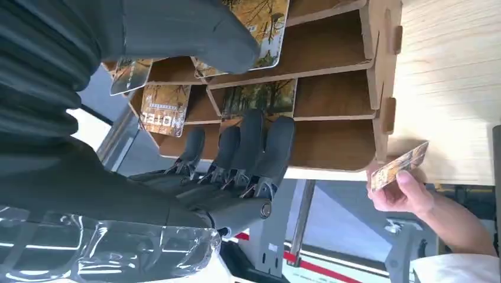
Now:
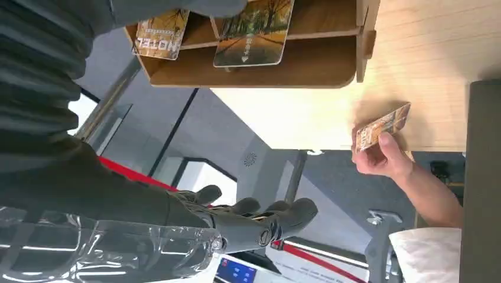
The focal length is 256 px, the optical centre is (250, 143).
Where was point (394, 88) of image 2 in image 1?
[411, 128]
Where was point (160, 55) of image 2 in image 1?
[165, 131]
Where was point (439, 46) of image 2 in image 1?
[456, 93]
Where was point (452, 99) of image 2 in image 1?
[473, 139]
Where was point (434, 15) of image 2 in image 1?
[449, 67]
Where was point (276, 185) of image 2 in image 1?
[289, 202]
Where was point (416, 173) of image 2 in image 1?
[439, 205]
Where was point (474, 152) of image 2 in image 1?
out of view
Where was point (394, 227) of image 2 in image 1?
[415, 235]
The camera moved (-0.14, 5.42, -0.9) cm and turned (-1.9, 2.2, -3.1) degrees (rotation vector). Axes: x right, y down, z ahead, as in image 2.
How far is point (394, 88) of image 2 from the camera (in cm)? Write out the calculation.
Same point in image 1: (411, 128)
Lens distortion: small
Without the rotation = (411, 128) rotated by (1.9, -2.2, 3.1) degrees = (399, 128)
Parallax in y = 128 − 88 = 40 px
Pixels from centre = 128 − 143 = -15 px
Depth = (focal length × move down − pixels from centre × move ahead) / parallax = (256 × 5.42 − (-15) × (-0.9)) / 40 = (1387.52 − 13.5) / 40 = 1374.02 / 40 = 34.4 cm
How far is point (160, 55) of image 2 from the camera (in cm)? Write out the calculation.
Same point in image 1: (165, 131)
Lens distortion: small
Without the rotation = (165, 131) rotated by (1.9, -2.2, 3.1) degrees = (155, 117)
Parallax in y = 117 − 55 = 62 px
Pixels from centre = 117 − 143 = -26 px
Depth = (focal length × move down − pixels from centre × move ahead) / parallax = (256 × 5.42 − (-26) × (-0.9)) / 62 = (1387.52 − 23.4) / 62 = 1364.12 / 62 = 22.0 cm
